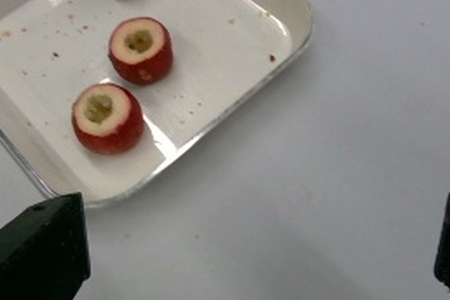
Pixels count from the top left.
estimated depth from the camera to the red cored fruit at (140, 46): 18.0 centimetres
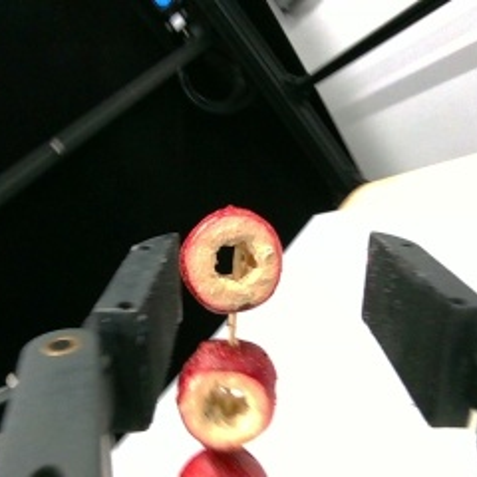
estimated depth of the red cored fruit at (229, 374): 12.9 centimetres
